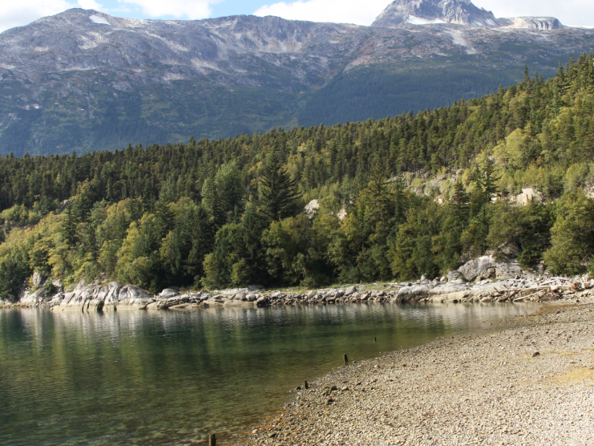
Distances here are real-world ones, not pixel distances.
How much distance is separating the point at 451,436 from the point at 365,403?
19.7ft

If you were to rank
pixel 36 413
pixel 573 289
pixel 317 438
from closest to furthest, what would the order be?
1. pixel 317 438
2. pixel 36 413
3. pixel 573 289

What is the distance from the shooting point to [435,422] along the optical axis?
17.8 meters

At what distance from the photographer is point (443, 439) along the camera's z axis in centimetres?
1582

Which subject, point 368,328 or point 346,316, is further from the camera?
point 346,316

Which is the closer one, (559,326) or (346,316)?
(559,326)

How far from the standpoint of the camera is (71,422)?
919 inches

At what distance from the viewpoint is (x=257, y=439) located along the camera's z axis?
18.5 m

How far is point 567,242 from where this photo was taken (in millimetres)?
70444

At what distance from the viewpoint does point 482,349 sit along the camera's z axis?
30351 mm

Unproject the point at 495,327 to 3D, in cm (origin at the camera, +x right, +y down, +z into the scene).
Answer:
(1593, 839, 3982)

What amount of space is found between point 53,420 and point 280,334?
26759 millimetres

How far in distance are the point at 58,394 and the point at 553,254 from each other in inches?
2596

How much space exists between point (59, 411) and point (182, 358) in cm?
1373

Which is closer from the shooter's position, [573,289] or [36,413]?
[36,413]

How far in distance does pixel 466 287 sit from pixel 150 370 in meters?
52.0

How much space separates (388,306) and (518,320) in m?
27.7

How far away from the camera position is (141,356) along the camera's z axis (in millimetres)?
40971

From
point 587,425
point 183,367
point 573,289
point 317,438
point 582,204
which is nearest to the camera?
point 587,425

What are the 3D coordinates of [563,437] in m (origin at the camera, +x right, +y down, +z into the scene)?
(7.71, 6.19, 14.30)

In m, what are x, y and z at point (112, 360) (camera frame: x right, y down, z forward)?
(-14.24, 10.66, 39.90)

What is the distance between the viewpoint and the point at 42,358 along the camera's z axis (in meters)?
42.9

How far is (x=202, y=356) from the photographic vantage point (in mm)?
38921
